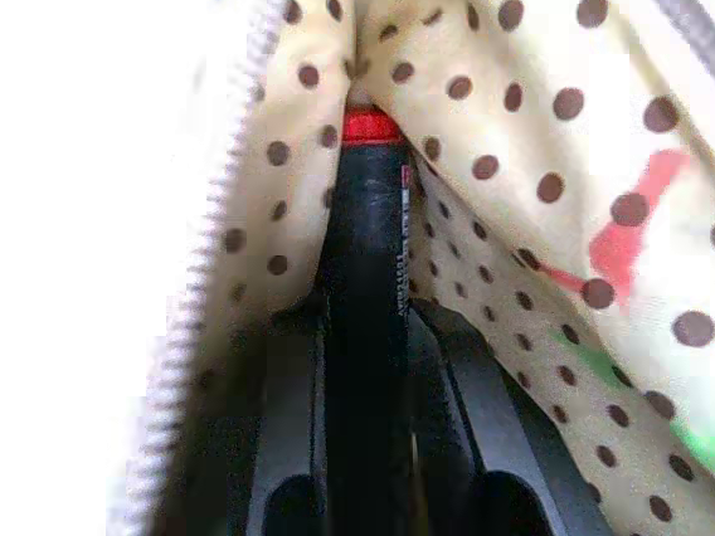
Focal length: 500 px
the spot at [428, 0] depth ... 8.4 centimetres
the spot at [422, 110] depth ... 8.8 centimetres
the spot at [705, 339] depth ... 6.1 centimetres
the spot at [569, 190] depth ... 7.0 centimetres
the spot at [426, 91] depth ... 8.7 centimetres
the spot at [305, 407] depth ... 6.2 centimetres
